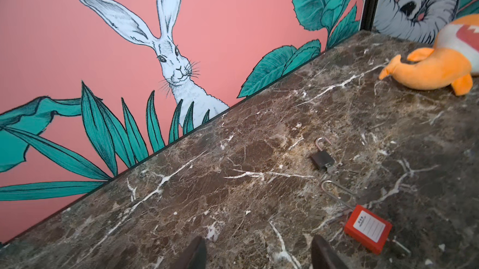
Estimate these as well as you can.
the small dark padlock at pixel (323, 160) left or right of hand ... right
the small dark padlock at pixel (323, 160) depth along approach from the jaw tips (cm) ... 22.0
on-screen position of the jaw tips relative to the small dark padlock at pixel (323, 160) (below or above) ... below
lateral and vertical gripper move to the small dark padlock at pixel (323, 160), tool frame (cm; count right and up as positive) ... 12.4, -9.2
